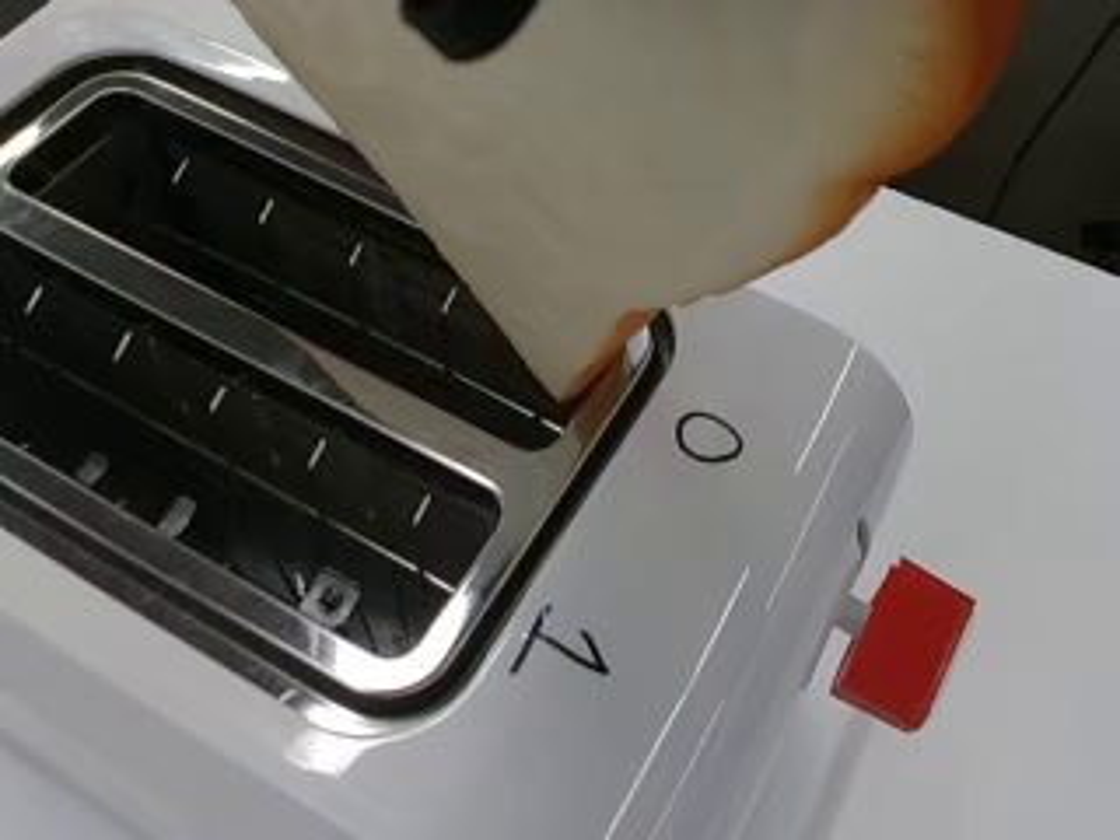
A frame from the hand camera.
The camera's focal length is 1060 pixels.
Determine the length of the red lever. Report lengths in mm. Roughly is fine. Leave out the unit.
35
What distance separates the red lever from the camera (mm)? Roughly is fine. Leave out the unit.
227
